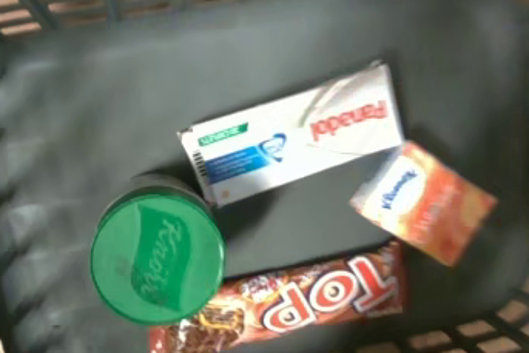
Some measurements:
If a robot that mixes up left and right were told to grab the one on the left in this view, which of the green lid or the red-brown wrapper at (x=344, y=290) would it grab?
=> the red-brown wrapper
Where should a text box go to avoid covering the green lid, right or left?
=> right
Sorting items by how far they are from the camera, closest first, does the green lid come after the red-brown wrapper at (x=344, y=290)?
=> no
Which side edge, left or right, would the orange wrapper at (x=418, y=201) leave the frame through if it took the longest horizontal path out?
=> left
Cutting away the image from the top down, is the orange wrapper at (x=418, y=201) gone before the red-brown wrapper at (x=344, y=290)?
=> yes
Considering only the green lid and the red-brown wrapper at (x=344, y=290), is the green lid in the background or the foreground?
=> the foreground
